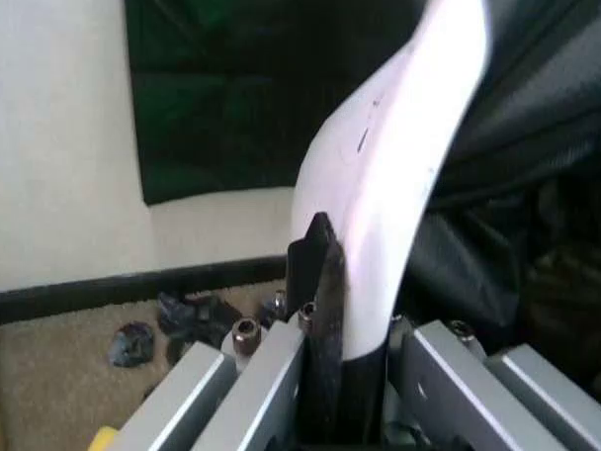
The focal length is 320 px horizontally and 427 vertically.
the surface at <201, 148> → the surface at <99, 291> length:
269 millimetres
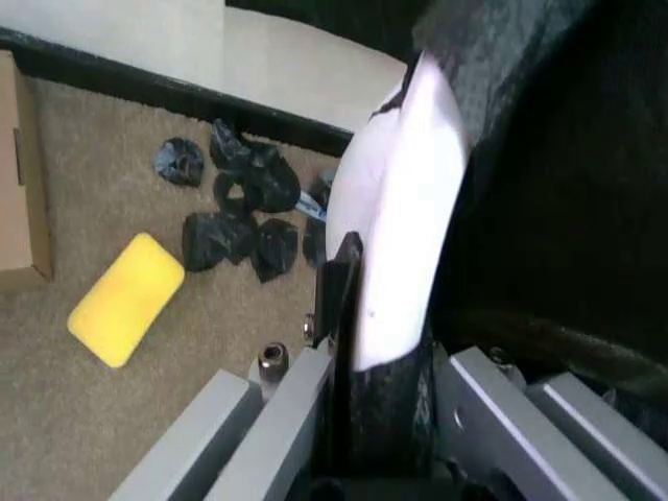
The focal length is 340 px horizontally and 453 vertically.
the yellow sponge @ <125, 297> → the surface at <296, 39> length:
299 millimetres
